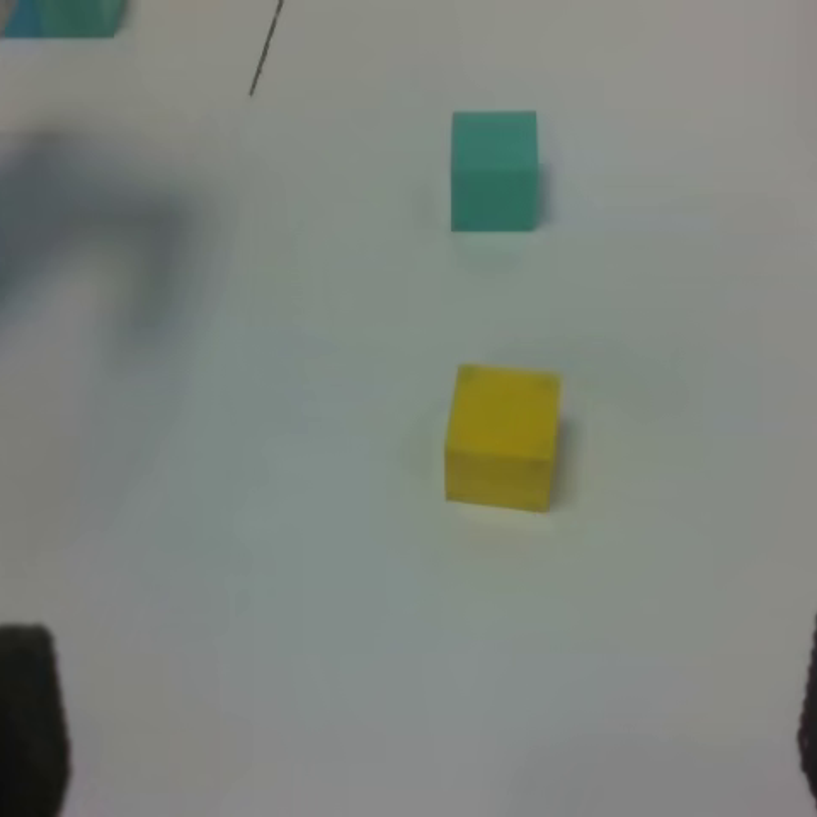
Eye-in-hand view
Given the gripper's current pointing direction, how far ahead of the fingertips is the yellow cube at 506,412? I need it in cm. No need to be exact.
25 cm
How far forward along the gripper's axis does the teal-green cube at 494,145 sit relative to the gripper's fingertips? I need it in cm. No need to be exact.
38 cm
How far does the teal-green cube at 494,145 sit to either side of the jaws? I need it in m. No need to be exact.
Right by 0.05 m
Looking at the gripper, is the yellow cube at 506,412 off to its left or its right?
Right
